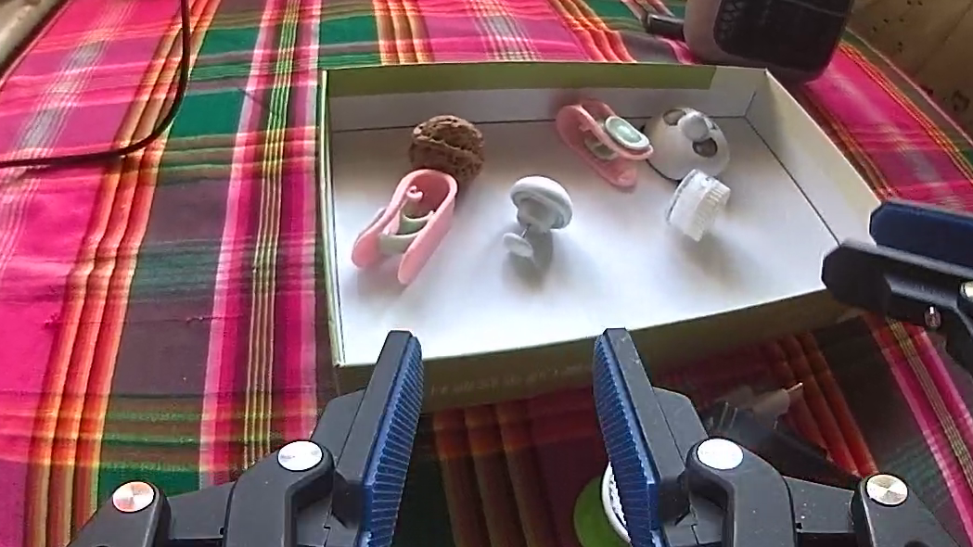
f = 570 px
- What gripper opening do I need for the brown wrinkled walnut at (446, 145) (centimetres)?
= 3.1
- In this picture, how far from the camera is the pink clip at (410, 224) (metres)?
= 0.208
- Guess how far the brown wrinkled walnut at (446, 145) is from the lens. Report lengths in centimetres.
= 22.3
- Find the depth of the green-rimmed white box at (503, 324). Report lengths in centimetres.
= 19.7
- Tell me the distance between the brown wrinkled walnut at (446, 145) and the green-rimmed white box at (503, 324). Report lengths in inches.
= 2.9
